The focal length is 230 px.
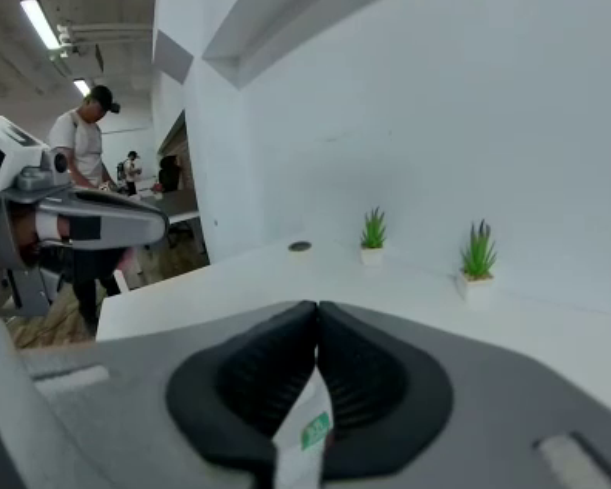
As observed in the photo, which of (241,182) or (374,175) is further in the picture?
(241,182)

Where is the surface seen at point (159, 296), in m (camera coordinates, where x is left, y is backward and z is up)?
(0.331, -0.500, -0.131)

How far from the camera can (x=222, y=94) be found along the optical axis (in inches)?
33.97

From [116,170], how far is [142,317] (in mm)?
6067

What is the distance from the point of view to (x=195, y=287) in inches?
20.94

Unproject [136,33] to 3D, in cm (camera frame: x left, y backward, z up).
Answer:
(234.2, -187.8, 261.7)

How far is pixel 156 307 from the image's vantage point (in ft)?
1.519

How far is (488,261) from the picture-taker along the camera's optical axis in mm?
333

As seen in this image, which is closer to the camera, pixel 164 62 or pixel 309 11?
pixel 309 11

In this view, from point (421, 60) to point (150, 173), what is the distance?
634.1 centimetres

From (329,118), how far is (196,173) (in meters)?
0.881

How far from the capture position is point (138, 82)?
3.987 m

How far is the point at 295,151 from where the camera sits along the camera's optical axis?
0.700 meters

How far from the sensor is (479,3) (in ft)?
0.594

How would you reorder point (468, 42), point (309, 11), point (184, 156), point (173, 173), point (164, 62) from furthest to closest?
point (173, 173) → point (184, 156) → point (164, 62) → point (309, 11) → point (468, 42)

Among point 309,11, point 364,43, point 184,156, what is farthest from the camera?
point 184,156

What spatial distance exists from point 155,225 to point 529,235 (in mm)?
494

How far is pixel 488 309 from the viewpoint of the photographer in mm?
328

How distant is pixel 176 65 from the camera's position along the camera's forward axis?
2.837 feet

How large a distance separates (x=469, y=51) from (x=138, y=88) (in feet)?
22.245

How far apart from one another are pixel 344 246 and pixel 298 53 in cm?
58.3

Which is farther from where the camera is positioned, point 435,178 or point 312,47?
point 312,47

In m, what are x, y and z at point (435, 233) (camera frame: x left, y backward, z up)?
(-0.255, -0.422, 0.013)
